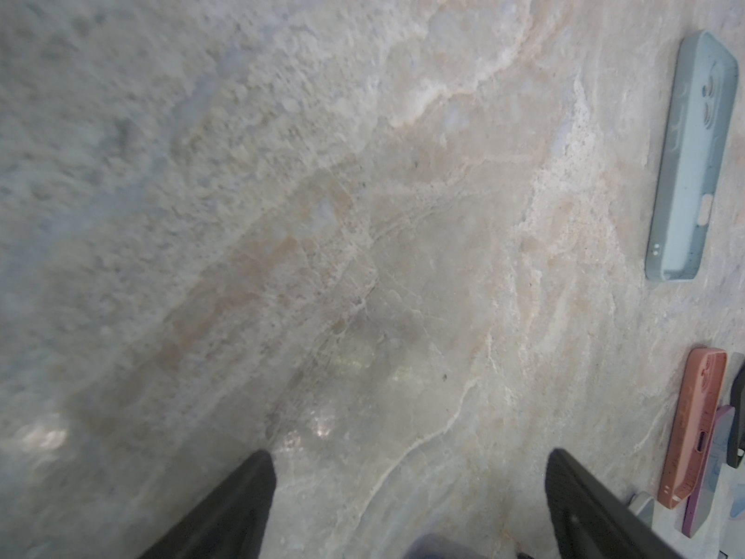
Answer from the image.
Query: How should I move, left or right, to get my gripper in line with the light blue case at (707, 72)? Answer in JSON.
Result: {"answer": "right"}
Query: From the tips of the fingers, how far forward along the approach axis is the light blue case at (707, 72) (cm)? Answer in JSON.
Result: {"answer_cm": 19.4}
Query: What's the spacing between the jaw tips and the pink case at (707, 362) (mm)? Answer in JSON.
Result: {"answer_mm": 356}
